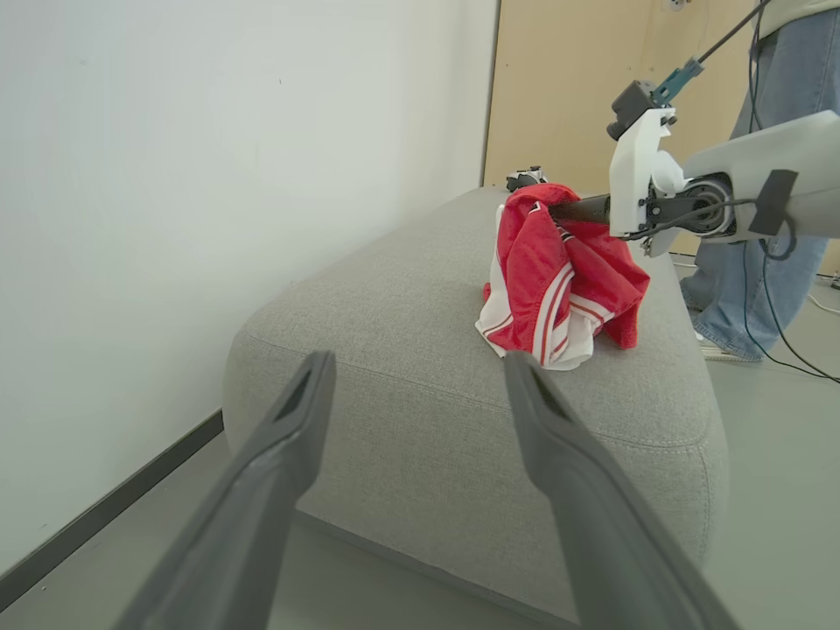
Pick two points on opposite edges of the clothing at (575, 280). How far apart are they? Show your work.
Physical size ≈ 15.9 cm
Edge pixels: (491, 264), (644, 294)
Apparent size = sqrt((644 - 491)^2 + (294 - 264)^2) = 156 px
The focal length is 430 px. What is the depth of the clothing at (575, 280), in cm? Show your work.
Distance from the camera = focal length * physical size / apparent size = 430 * 15.9 / 156 = 43.8 cm
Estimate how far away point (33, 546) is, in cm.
56.8
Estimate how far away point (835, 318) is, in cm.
149.4
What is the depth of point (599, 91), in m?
1.782
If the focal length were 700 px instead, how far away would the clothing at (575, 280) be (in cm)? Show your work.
Distance from the camera = focal length * physical size / apparent size = 700 * 15.9 / 156 = 71.3 cm
